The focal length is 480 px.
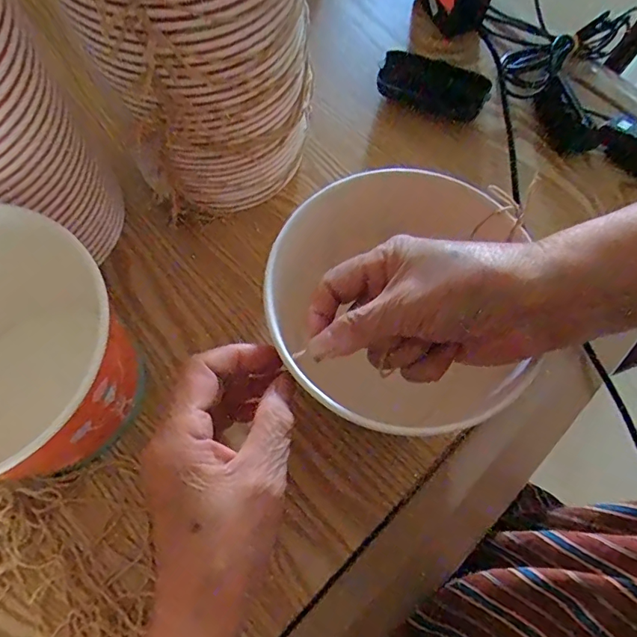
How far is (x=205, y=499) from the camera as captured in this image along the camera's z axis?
215mm

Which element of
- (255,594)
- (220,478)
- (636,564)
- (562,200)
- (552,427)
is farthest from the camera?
(562,200)

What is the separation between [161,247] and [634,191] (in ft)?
1.491

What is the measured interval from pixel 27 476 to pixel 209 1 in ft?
1.098

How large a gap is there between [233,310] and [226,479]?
21.0cm

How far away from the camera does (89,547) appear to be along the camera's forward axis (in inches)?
13.41

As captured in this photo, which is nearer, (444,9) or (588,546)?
(588,546)

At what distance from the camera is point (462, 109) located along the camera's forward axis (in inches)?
19.60

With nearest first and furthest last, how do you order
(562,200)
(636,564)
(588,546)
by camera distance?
(636,564), (588,546), (562,200)

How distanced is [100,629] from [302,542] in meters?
0.144

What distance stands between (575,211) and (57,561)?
1.778 ft

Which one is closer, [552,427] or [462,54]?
[552,427]

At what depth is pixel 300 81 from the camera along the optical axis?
376mm

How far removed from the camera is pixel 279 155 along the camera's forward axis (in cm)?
40.3

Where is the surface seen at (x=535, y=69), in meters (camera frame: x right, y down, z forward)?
(0.226, -0.259, 0.499)

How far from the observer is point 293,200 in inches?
18.09

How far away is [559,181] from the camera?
471 millimetres

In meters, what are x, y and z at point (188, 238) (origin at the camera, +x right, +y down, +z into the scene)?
(-0.119, -0.073, 0.436)

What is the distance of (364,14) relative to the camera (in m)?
0.553

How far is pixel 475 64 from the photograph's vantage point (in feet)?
1.676

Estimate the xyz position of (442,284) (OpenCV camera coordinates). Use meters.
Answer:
(0.061, -0.017, 0.236)

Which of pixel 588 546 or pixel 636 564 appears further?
pixel 588 546

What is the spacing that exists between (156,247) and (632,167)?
1.531ft
